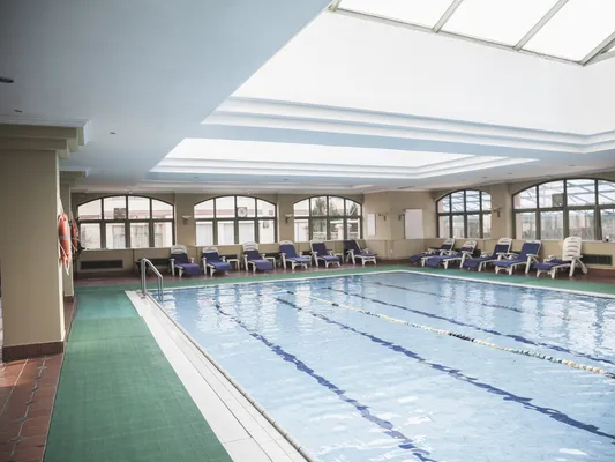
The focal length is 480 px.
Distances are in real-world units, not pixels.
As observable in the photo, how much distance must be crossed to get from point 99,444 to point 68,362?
8.45ft

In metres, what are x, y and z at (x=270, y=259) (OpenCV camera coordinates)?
(-1.35, 1.04, 17.69)

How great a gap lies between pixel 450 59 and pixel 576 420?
5.68 metres

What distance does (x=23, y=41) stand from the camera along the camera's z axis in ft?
10.9

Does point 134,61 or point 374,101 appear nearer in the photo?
point 134,61

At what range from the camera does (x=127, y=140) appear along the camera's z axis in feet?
23.4

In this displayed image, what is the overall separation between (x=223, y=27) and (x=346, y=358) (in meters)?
4.10

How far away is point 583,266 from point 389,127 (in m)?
9.19

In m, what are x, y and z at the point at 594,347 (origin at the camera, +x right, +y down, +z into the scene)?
(3.63, 1.46, 6.03)

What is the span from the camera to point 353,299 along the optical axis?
1022 centimetres

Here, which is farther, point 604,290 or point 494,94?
point 604,290

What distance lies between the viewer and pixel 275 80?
21.2 ft

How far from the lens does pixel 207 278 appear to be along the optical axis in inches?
564

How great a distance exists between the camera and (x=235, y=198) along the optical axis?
18.4m

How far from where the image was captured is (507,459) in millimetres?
3298

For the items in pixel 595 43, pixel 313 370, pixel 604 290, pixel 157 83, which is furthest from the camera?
pixel 604 290

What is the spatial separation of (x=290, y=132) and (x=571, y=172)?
34.0ft

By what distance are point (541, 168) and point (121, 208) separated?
13406mm

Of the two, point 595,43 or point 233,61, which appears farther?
point 595,43

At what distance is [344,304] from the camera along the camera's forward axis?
9.69 meters

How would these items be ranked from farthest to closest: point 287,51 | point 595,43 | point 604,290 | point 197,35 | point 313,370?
point 604,290 > point 595,43 > point 287,51 > point 313,370 > point 197,35

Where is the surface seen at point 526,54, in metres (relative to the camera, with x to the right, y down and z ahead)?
(3.71, -2.98, 8.12)

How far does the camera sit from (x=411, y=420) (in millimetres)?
3997
